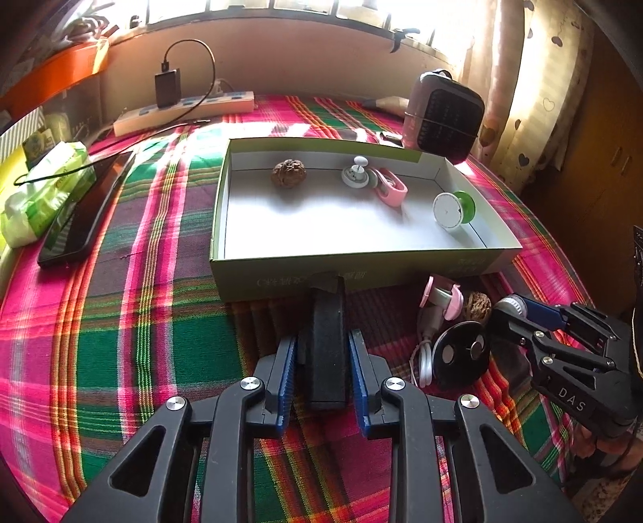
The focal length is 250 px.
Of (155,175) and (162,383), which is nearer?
(162,383)

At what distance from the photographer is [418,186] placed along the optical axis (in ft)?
0.834

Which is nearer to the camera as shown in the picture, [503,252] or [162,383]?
[162,383]

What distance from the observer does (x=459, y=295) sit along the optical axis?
0.115 meters

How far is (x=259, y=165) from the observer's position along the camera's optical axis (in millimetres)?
215

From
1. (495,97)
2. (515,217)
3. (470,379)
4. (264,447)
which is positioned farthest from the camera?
(495,97)

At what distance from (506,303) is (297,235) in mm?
161

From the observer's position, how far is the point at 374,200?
0.219 metres

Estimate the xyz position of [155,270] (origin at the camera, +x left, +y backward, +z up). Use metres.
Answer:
(0.110, -0.138, 0.002)

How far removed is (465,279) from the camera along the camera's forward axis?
0.594 ft

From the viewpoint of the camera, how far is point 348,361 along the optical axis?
0.104m

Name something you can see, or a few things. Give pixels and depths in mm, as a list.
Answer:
- green box [362, 278]: 142 mm
- black block [326, 342]: 107 mm

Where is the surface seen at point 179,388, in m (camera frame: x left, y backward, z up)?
(0.072, -0.101, -0.058)

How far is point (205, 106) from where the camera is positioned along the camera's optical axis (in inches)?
11.79

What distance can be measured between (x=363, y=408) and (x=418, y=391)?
1.9cm

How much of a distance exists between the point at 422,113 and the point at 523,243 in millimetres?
219

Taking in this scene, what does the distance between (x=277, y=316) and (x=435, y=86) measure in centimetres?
33.1

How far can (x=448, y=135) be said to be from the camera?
0.915ft
